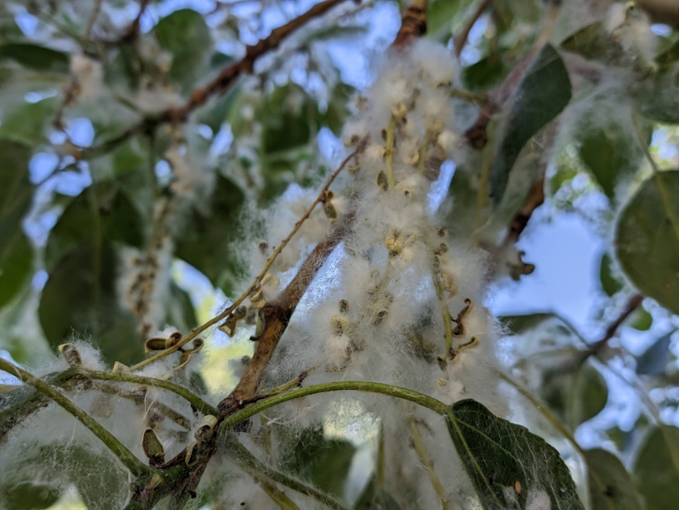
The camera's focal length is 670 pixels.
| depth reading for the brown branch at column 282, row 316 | 21 cm |
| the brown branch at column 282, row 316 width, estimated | 1 cm |
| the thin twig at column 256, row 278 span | 10 cm |
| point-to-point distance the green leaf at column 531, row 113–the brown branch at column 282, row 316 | 12 cm |
